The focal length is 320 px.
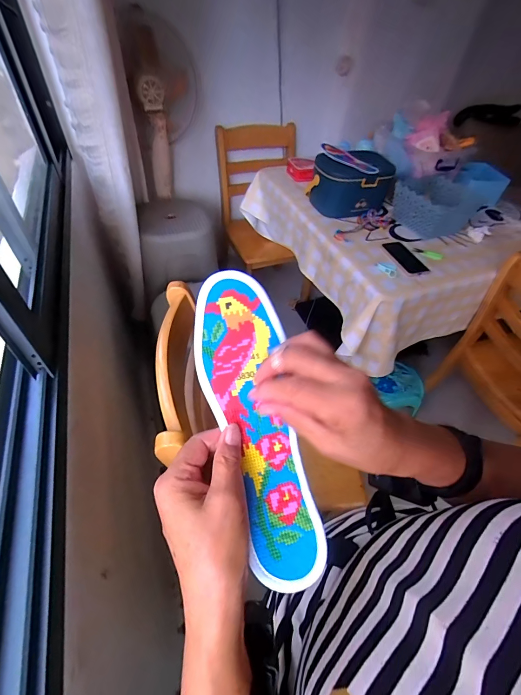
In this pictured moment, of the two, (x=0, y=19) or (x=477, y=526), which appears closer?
(x=477, y=526)

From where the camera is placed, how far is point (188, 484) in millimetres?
228

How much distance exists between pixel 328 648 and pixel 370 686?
0.170 ft

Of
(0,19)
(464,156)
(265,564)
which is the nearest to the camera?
(265,564)

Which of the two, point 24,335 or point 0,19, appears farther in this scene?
point 0,19

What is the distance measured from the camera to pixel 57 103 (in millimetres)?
993

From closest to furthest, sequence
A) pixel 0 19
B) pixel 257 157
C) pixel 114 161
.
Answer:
pixel 0 19
pixel 114 161
pixel 257 157

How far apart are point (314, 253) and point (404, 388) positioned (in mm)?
763

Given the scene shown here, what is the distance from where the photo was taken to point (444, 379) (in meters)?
1.487

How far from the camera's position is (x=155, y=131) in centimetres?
129.5

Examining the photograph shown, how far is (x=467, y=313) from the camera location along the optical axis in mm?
1170

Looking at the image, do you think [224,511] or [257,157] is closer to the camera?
[224,511]

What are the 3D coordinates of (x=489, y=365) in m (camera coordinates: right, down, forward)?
(0.930, 0.073, 1.312)

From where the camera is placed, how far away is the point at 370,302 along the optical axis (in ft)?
3.091

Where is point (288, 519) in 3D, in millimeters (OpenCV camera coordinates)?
(21, 133, 250)

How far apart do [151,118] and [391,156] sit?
36.86 inches

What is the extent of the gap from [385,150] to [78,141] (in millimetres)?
1206

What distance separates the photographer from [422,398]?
1494 mm

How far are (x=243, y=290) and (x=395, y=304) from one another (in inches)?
30.99

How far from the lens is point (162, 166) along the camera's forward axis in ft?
4.562

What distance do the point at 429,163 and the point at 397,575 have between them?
1.471 m

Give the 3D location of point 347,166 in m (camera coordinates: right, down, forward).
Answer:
(0.310, -0.643, 1.147)

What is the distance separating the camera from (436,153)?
1254mm
